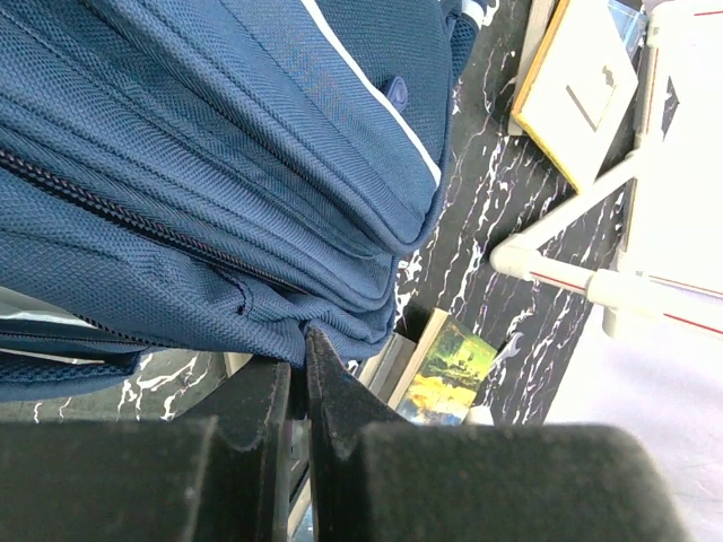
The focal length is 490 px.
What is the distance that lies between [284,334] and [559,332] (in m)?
0.735

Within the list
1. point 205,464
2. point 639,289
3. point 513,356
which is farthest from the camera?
point 513,356

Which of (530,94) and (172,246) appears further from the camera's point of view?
(530,94)

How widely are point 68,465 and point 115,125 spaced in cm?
9.0

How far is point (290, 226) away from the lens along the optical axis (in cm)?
14.2

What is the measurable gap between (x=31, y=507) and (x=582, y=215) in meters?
0.767

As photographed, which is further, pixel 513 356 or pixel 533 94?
pixel 513 356

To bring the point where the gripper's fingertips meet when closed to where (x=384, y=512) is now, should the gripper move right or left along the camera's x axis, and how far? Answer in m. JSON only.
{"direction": "right", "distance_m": 0.021}

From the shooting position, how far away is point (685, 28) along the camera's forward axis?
69.6 centimetres

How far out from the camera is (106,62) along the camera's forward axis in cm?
9.9

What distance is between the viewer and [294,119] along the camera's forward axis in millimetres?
137

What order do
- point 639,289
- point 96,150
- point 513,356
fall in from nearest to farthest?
point 96,150 < point 639,289 < point 513,356

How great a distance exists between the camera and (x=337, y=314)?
0.510ft

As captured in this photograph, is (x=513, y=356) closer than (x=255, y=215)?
No

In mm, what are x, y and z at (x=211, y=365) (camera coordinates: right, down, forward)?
(-109, 69, 345)

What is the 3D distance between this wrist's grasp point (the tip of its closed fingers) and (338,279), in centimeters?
2.2

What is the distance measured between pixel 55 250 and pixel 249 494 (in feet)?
0.257

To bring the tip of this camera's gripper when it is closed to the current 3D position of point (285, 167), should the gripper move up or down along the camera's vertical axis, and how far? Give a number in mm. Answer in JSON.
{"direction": "up", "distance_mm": 49}

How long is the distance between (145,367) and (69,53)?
10.03 inches

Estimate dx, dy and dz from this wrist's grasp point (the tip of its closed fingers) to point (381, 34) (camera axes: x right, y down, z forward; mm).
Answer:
(27, -117, 56)

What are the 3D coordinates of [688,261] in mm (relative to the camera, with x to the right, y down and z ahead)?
(513, -15, 827)

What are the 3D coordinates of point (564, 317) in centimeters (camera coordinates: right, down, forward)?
(30.5, 7.2, 77.7)

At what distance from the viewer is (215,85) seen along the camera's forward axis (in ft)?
0.370

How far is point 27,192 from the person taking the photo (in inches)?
3.66

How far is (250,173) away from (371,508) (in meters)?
0.110

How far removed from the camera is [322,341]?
122 mm

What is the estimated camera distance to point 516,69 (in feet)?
1.661
